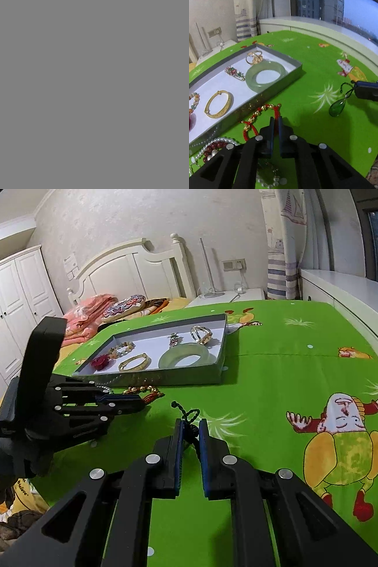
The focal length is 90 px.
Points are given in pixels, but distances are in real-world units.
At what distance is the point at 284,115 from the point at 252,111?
5.0cm

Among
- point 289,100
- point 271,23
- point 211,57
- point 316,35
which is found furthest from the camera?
point 271,23

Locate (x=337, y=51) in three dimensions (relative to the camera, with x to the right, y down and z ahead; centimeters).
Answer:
(20.2, -16.1, 28.3)

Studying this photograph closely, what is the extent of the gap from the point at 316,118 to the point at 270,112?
0.070 meters

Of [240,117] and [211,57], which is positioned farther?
[211,57]

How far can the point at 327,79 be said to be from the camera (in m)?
0.185

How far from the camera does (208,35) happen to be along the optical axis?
0.705 m

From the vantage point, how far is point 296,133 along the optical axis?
4.75 inches

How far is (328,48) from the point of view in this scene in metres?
0.287

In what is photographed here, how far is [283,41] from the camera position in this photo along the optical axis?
1.052ft

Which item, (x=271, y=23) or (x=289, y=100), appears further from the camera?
(x=271, y=23)

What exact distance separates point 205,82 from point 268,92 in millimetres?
192

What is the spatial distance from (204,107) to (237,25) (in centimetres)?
99.0

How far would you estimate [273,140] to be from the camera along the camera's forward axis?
0.257 ft

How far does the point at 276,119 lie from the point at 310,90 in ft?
0.272

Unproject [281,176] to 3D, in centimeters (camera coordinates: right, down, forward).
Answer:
(0.0, 10.1, 8.4)

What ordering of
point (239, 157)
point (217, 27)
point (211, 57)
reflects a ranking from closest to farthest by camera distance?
point (239, 157) → point (211, 57) → point (217, 27)

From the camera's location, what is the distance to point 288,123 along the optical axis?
0.428 feet

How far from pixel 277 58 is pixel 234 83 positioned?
114mm

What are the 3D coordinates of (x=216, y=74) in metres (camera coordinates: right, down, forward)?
(-0.179, -0.055, 0.202)

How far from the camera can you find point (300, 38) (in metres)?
0.349

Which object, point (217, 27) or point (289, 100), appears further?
point (217, 27)

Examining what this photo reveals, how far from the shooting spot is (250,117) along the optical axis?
132 millimetres
